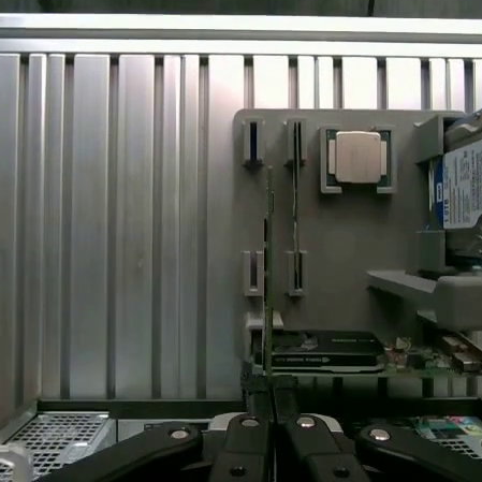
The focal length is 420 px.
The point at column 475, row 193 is 8.7 centimetres above the table.
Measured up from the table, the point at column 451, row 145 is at 5.5 centimetres.
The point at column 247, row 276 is 2.5 centimetres above the table.
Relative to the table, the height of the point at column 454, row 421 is 2.7 centimetres.
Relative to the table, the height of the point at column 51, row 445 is 5.9 centimetres.
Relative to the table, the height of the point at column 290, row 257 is 2.7 centimetres.
